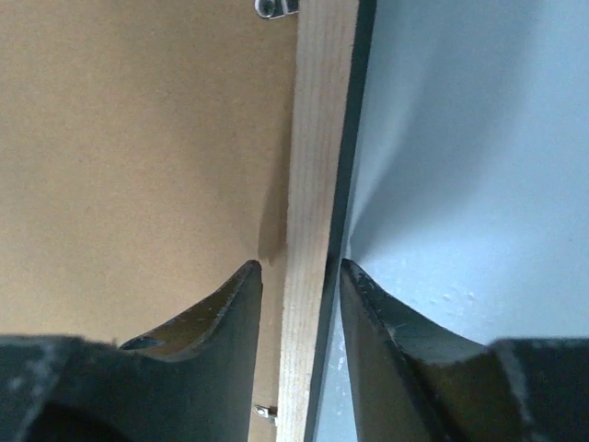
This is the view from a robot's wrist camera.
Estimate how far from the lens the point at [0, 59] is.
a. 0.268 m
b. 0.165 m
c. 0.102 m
b.
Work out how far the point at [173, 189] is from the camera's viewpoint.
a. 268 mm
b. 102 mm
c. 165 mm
c.
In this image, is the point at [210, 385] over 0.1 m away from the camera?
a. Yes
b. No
b.
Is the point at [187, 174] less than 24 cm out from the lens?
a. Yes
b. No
a.
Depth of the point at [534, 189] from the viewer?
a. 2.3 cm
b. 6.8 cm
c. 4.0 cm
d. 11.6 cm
d.
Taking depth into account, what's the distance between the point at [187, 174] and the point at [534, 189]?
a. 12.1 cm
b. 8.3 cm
a.
